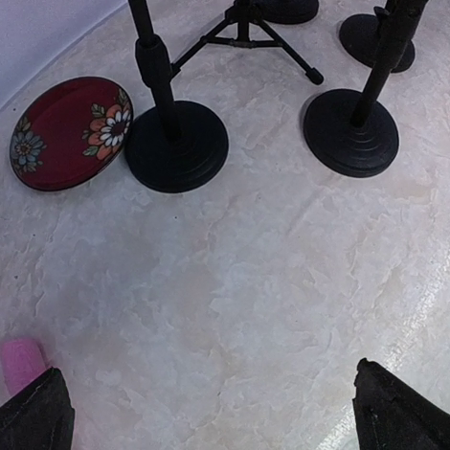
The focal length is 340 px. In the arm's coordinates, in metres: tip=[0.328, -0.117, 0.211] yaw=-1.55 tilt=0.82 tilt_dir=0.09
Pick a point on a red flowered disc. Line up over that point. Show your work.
Red flowered disc: at (71, 133)
Where the gripper would land: (229, 358)
Gap right in the image ≈ -0.173 m
Gap up in the image ≈ 0.245 m
Image right, in the arm's axes = (cos(yaw), sin(yaw)) = (cos(-1.55), sin(-1.55)) = (0.021, -1.000)
Image up, in the arm's axes = (-sin(yaw), cos(yaw)) = (1.000, 0.021)
Move = gap right × image right + gap up × image up = -0.173 × (0.021, -1.000) + 0.245 × (1.000, 0.021) = (0.241, 0.178) m
New position = tip + move = (0.328, -0.117) + (0.241, 0.178) = (0.569, 0.061) m
Distance to move = √(0.241² + 0.178²) = 0.300 m
Lined up already (within 0.02 m)? 0.300 ≥ 0.02, so no
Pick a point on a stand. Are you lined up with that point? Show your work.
Stand: at (350, 129)
Where the gripper would land: (229, 358)
Gap right in the image ≈ 0.141 m
Gap up in the image ≈ 0.218 m
Image right, in the arm's axes = (cos(yaw), sin(yaw)) = (cos(-1.55), sin(-1.55)) = (0.021, -1.000)
Image up, in the arm's axes = (-sin(yaw), cos(yaw)) = (1.000, 0.021)
Move = gap right × image right + gap up × image up = 0.141 × (0.021, -1.000) + 0.218 × (1.000, 0.021) = (0.221, -0.136) m
New position = tip + move = (0.328, -0.117) + (0.221, -0.136) = (0.549, -0.253) m
Distance to move = √(0.221² + (-0.136)²) = 0.259 m
Lined up (within 0.02 m)? 0.259 ≥ 0.02, so no
